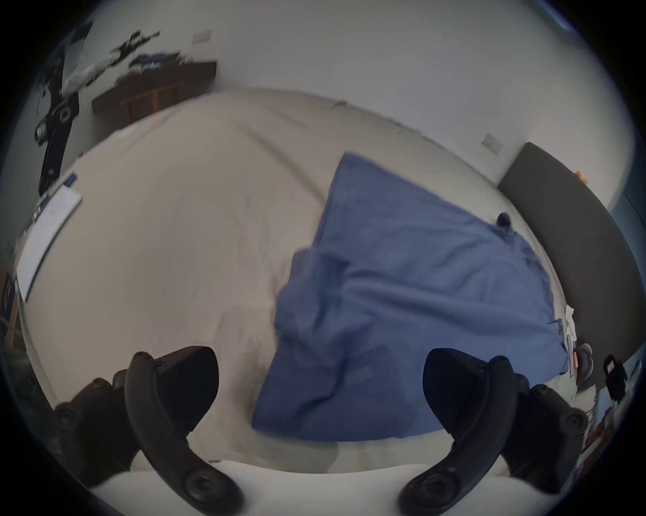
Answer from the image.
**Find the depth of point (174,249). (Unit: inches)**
5.4 in

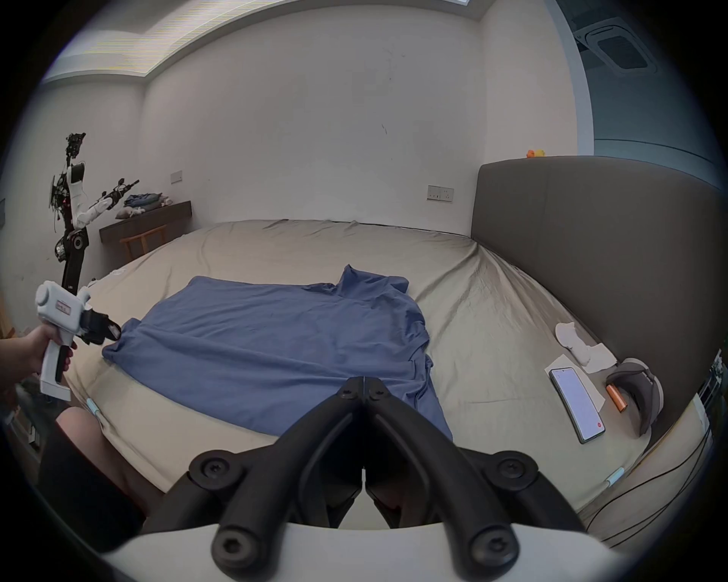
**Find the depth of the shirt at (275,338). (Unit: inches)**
14.5 in

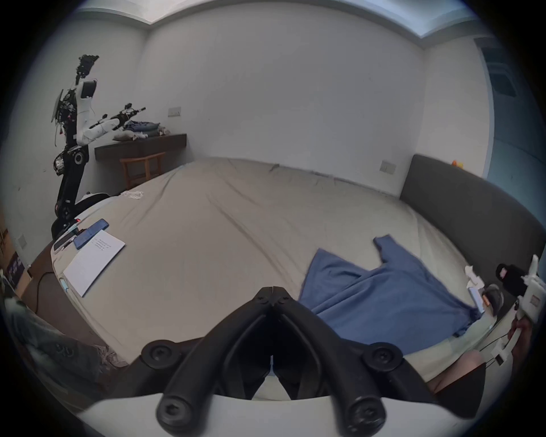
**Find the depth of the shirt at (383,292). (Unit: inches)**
13.1 in

